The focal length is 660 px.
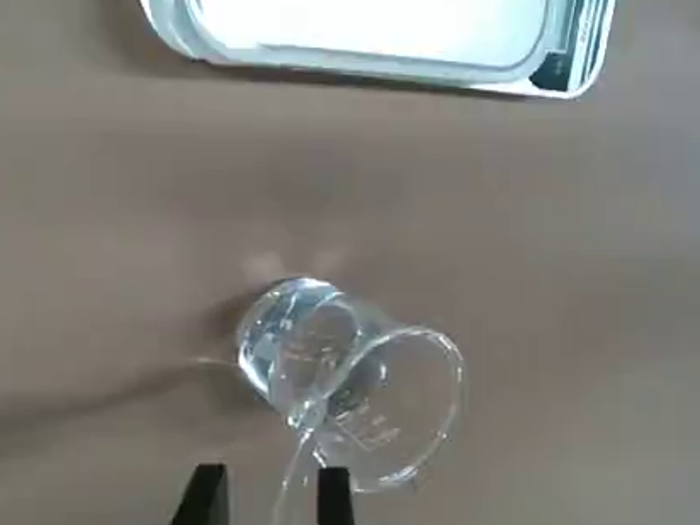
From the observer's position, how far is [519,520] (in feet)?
1.26

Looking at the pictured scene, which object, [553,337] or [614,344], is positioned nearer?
[553,337]

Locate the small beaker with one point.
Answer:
(350,376)

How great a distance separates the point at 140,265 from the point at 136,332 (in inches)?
0.97

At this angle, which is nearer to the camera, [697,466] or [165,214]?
[165,214]

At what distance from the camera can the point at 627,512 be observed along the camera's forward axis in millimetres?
445

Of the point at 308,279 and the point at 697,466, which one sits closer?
the point at 308,279

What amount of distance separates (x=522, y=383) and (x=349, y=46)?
0.21 m

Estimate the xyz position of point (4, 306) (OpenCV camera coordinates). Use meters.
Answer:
(-0.113, 0.014, 0.208)

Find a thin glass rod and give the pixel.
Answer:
[296,468]

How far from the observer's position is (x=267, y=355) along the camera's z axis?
9.60 inches

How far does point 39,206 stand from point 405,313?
16.0 cm

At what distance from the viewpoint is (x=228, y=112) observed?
0.764 feet

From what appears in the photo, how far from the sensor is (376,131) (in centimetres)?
26.8

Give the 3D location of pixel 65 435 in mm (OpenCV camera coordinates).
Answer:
(-103, 62, 229)

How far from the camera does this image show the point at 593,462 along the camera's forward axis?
16.09 inches

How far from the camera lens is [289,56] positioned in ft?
0.67

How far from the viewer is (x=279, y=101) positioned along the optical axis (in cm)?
24.2

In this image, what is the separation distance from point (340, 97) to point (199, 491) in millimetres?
168
